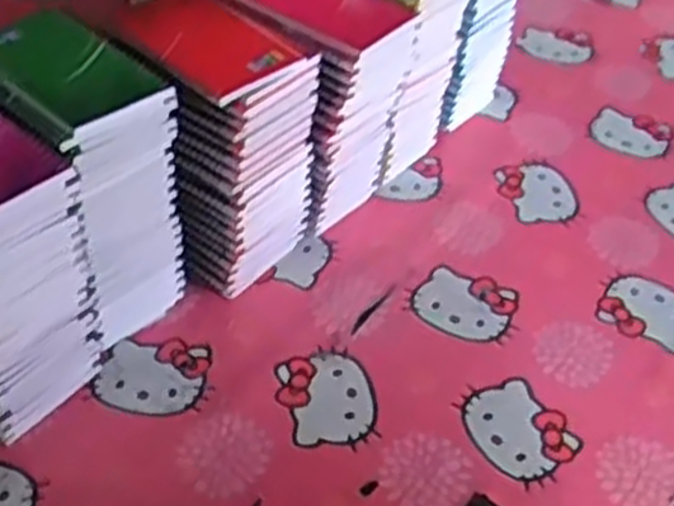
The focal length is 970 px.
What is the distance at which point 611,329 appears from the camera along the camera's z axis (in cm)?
80.5

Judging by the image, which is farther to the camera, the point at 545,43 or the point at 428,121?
the point at 545,43

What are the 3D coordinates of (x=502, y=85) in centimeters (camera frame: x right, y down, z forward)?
(17.4, -17.7, 102.9)

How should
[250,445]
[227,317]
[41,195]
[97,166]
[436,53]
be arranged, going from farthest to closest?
[436,53], [227,317], [250,445], [97,166], [41,195]

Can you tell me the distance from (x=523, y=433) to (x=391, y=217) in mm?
248

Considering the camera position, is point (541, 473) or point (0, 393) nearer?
point (0, 393)

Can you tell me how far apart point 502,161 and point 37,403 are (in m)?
0.507

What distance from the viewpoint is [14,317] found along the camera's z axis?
1.957ft

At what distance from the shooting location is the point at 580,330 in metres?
0.795

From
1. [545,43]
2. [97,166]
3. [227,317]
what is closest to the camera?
[97,166]

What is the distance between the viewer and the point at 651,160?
101.6 centimetres

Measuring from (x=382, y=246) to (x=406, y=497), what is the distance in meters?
0.248

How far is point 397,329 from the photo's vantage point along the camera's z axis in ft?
2.568

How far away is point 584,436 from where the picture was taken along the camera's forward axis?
2.364 ft

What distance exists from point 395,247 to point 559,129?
26.6 centimetres

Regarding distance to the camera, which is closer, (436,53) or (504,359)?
(504,359)

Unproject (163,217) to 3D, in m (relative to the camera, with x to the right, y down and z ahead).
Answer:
(-0.128, -0.026, 0.710)

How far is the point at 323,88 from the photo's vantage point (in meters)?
0.727

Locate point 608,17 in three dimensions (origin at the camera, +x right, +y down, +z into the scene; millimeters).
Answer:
(347, -301, 1245)

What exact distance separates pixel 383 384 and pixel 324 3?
31.0 cm

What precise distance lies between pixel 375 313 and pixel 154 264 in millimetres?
185

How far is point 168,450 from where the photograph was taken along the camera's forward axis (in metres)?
0.671

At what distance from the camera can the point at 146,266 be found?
727 millimetres
